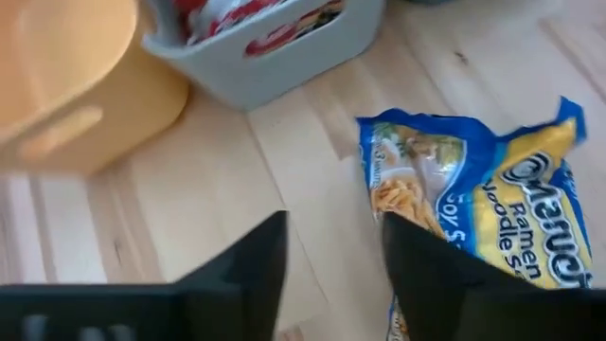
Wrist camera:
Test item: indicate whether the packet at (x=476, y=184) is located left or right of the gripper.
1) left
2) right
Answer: 2) right
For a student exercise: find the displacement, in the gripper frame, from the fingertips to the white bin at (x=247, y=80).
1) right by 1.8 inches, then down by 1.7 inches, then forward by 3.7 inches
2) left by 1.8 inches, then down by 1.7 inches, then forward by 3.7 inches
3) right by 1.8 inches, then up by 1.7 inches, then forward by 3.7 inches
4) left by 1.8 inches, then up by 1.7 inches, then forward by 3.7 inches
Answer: 4) left by 1.8 inches, then up by 1.7 inches, then forward by 3.7 inches
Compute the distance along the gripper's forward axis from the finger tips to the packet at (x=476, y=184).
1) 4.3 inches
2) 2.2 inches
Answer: 2) 2.2 inches
